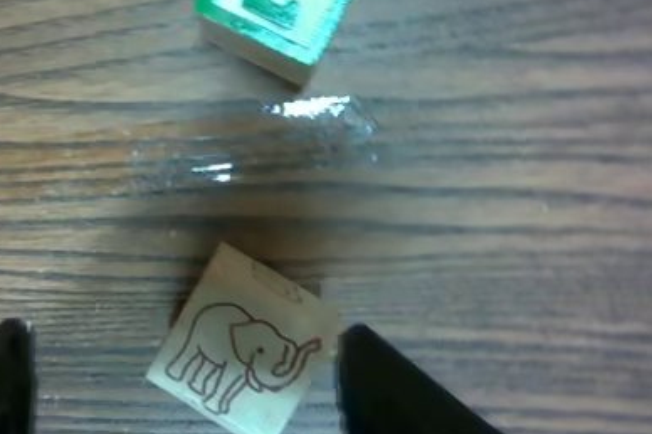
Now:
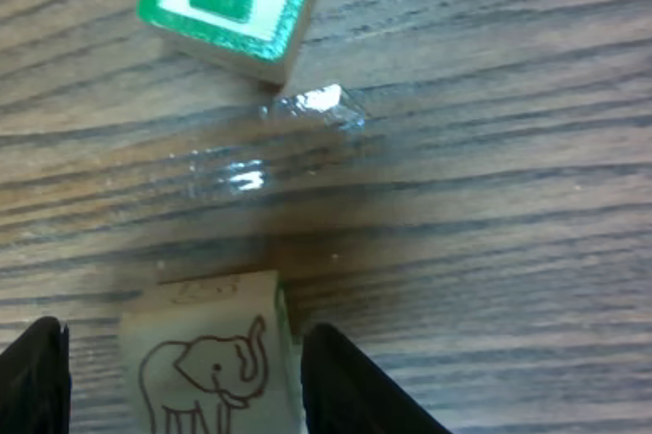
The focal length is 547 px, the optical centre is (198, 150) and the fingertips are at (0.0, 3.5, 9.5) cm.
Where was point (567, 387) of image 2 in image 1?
[511, 378]
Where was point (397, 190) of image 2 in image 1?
[393, 193]
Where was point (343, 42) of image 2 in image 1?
[361, 56]
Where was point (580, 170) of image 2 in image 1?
[550, 194]
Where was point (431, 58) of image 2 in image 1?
[436, 80]
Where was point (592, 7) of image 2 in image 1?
[577, 56]
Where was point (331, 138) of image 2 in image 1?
[341, 140]
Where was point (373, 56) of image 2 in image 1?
[386, 72]
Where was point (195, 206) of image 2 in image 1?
[212, 184]
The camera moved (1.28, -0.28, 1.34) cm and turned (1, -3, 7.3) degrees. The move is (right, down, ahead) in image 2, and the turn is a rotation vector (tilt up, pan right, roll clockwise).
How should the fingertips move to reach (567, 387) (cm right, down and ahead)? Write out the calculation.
In image 1: (511, 378)
Lens distortion: small
Corrected for the turn = (511, 378) rotated by (-1, 3, -7.3) degrees = (581, 352)
Shift in y = 352 − 387 = -35 px
Pixels from centre = 352 − 150 = 202 px
Depth = (focal length × move down − pixels from centre × move ahead) / shift = (547 × (-0.28) − 202 × 1.34) / (-35) = (-153.16 − 270.68) / (-35) = -423.84 / (-35) = 12.1 cm
Right of the camera = (x − centre x) × depth / focal length = (567 − 198) × 12.1 / 547 = 8.2 cm
Down from the camera = (y − centre y) × depth / focal length = (387 − 150) × 12.1 / 547 = 5.2 cm
From the fingertips = (right, down, depth) − fingertips = (8.2, 5.2, 12.1) − (0.0, 3.5, 9.5) = (8.2, 1.7, 2.6) cm
Would closing now pinch that exact spot? no
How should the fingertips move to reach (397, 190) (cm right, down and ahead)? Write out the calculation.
In image 1: (393, 193)
Lens distortion: small
Corrected for the turn = (393, 193) rotated by (-1, 3, -7.3) degrees = (431, 176)
Shift in x = 431 − 397 = 34 px
Pixels from centre = 431 − 198 = 233 px
Depth = (focal length × move right − pixels from centre × move ahead) / shift = (547 × 1.28 − 233 × 1.34) / 34 = (700.16 − 312.22) / 34 = 387.94 / 34 = 11.4 cm
Right of the camera = (x − centre x) × depth / focal length = (397 − 198) × 11.4 / 547 = 4.1 cm
Down from the camera = (y − centre y) × depth / focal length = (190 − 150) × 11.4 / 547 = 0.8 cm
From the fingertips = (right, down, depth) − fingertips = (4.1, 0.8, 11.4) − (0.0, 3.5, 9.5) = (4.1, -2.7, 1.9) cm
Would closing now pinch that exact spot? no
